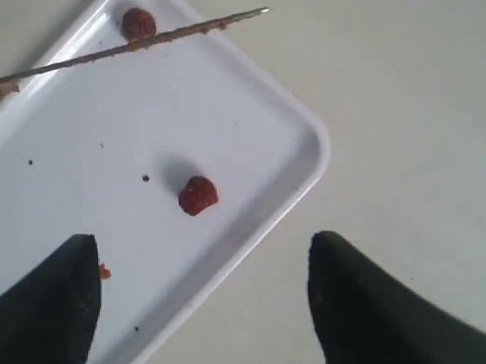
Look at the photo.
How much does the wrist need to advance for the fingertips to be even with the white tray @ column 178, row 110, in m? roughly 0.205 meters
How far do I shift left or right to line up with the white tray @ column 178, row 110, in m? left 0.015 meters
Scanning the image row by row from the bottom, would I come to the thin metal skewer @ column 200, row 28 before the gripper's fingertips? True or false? false
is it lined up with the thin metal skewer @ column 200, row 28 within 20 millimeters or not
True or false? false
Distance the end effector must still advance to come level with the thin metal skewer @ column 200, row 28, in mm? roughly 226 millimeters
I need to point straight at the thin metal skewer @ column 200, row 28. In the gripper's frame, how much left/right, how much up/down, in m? right 0.001 meters and up 0.034 meters
